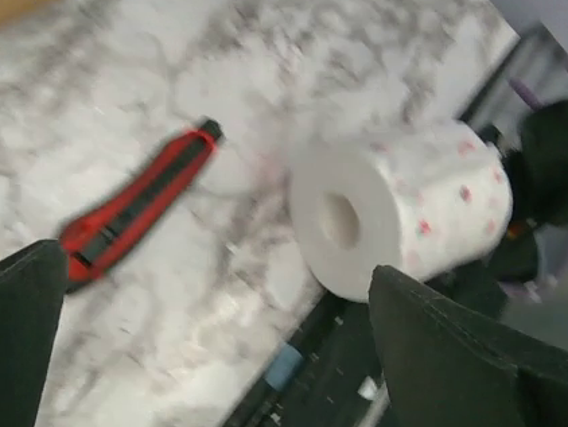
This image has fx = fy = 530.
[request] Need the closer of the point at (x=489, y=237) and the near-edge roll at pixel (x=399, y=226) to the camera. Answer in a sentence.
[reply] The near-edge roll at pixel (x=399, y=226) is nearer.
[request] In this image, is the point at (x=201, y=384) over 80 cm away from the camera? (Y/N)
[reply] N
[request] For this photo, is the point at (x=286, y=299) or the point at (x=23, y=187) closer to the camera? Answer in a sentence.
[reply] It's the point at (x=23, y=187).
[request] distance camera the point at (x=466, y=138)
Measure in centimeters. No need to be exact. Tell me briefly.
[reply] 38 cm from the camera.
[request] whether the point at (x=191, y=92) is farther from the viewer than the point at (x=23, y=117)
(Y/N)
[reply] Y
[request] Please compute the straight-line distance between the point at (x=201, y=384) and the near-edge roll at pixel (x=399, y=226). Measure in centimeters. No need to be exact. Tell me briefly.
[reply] Roughly 16 cm.
